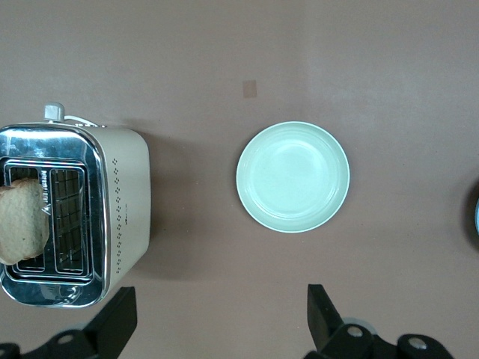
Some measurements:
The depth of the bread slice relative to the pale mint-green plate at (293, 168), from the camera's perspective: closer.
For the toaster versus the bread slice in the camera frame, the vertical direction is up.
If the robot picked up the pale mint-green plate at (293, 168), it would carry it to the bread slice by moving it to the left in the frame.
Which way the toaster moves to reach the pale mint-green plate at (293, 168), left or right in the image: right.
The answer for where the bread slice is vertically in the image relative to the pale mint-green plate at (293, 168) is down.
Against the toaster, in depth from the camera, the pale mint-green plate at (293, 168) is farther.
